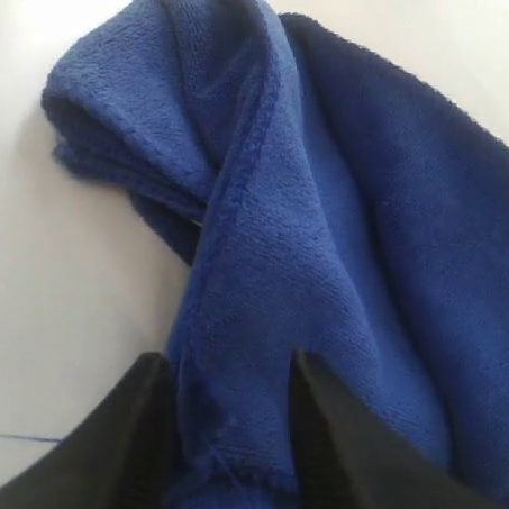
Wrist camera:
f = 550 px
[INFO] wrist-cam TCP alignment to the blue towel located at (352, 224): 43 mm right; 12 mm up.
